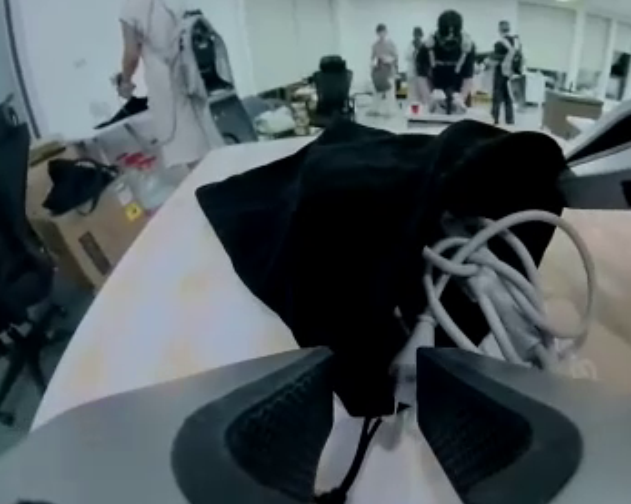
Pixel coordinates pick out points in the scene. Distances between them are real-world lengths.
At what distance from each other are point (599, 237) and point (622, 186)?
16.0 cm

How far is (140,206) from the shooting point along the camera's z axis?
152.5 centimetres

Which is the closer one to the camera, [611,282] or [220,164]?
[611,282]

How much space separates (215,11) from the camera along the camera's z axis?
223.5cm

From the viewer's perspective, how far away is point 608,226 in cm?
19.4

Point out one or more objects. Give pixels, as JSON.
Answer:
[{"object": "thin black drawstring", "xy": [355, 463]}]

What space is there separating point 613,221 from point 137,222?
1.896 m

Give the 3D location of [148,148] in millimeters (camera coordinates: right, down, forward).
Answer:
(-1160, -660, 1720)

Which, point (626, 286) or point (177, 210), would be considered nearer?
point (626, 286)

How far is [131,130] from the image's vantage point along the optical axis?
1.644m

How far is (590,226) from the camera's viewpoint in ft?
0.660

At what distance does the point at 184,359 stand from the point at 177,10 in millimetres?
1648

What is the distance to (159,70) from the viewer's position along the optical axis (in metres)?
1.162

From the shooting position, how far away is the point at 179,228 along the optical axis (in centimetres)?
31.5

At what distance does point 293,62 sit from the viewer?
3.994m

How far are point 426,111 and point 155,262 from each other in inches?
76.14

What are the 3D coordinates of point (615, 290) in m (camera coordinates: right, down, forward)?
(0.240, 0.042, 0.146)

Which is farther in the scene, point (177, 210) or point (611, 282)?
point (177, 210)
